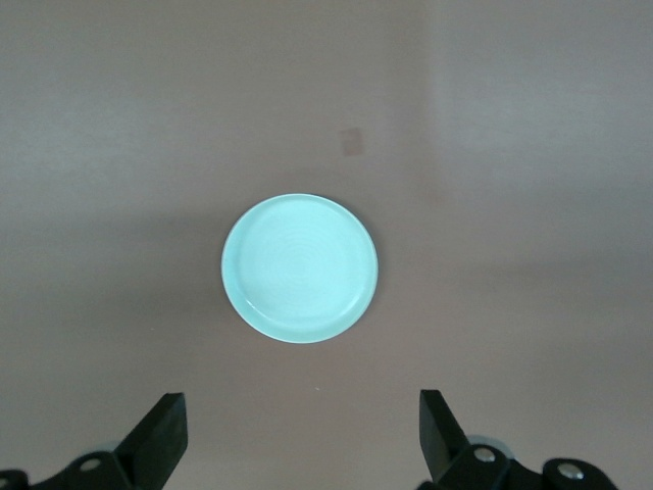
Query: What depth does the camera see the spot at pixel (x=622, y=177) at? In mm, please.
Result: 463 mm
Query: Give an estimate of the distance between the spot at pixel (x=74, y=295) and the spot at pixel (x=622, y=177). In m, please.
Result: 0.691 m
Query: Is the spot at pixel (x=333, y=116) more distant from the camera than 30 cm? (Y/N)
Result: Y
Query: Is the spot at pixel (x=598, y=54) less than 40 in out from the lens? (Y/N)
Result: Y
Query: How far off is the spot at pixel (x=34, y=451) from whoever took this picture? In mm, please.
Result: 558 mm
